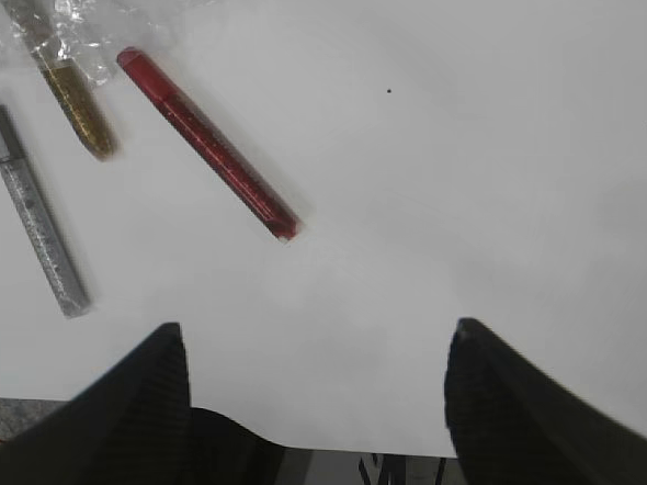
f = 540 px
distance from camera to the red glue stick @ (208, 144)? 0.279 metres
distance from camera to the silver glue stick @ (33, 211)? 0.308 metres
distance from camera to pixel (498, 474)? 0.093 metres
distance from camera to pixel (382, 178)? 0.281 metres
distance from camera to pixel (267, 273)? 0.307 metres
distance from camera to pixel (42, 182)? 0.314 metres
